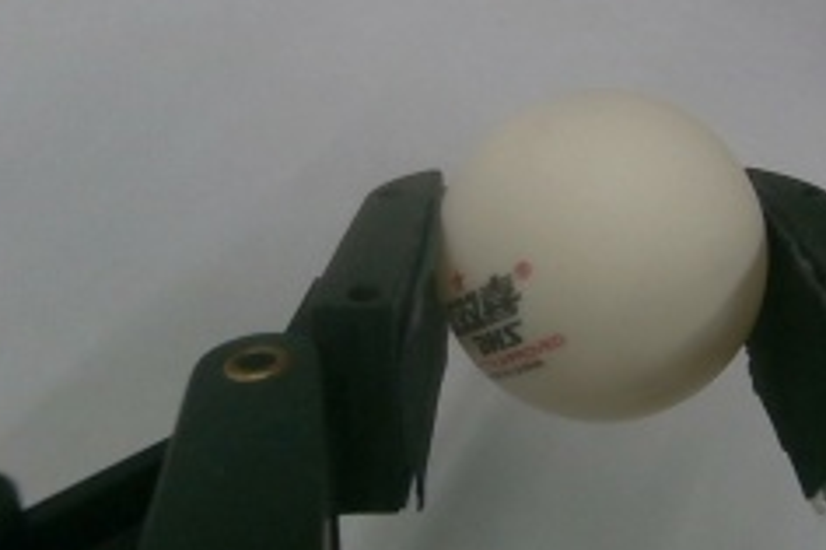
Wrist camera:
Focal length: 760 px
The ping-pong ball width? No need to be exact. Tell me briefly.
About 3 cm, judging by the image.
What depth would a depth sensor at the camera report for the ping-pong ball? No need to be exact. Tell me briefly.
Close to 7 cm.
